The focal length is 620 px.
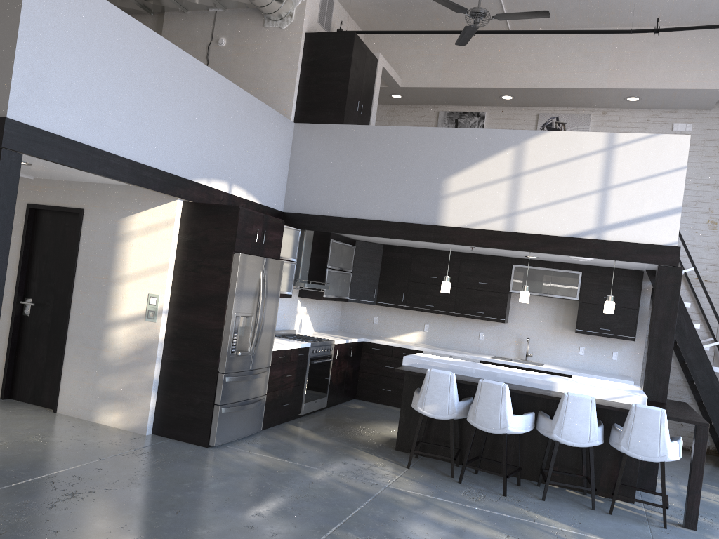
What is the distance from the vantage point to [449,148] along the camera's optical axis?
6.92 metres

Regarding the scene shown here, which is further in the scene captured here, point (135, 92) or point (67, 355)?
point (67, 355)

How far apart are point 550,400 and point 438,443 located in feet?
3.87

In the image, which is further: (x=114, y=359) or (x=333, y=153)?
(x=333, y=153)

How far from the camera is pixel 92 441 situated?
209 inches

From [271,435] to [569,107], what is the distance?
6.36 m

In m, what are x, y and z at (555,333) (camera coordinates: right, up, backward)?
(2.71, -0.75, -8.63)

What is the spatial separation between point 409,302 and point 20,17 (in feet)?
20.2

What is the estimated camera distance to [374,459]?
5.91 metres

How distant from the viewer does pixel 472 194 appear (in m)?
6.80

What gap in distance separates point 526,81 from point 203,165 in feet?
15.9

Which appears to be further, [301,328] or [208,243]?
[301,328]

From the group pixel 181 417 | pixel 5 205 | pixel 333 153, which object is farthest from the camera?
pixel 333 153

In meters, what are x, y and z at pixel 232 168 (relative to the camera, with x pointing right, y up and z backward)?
(-1.32, 1.16, -6.49)

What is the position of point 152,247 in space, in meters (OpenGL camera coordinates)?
(-1.93, 0.30, -5.81)

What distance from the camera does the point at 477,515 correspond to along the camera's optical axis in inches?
186

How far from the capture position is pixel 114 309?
5928 millimetres

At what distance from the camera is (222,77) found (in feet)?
20.1

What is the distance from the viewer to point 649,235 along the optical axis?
6.16 m

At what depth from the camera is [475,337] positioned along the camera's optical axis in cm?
902

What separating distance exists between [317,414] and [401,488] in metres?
2.60

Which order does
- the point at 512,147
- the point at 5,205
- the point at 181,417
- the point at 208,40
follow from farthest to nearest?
the point at 208,40 > the point at 512,147 > the point at 181,417 > the point at 5,205

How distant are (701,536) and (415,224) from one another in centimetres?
395
